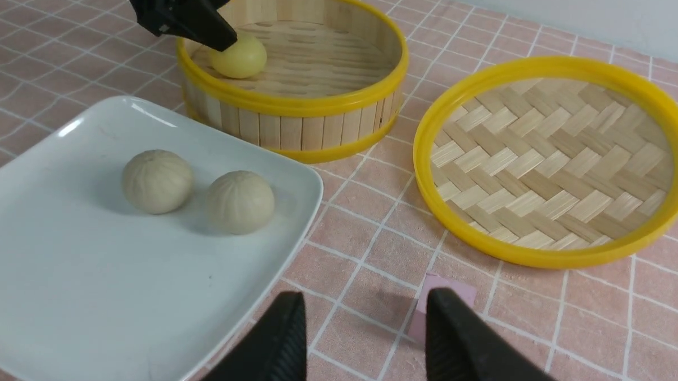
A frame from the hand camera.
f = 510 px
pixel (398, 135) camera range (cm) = 51.0
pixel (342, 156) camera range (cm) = 47.6
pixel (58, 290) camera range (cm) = 35.3
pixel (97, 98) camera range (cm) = 51.2
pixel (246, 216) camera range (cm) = 37.9
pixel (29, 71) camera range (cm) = 53.7
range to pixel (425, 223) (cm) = 42.5
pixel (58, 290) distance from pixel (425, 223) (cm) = 27.6
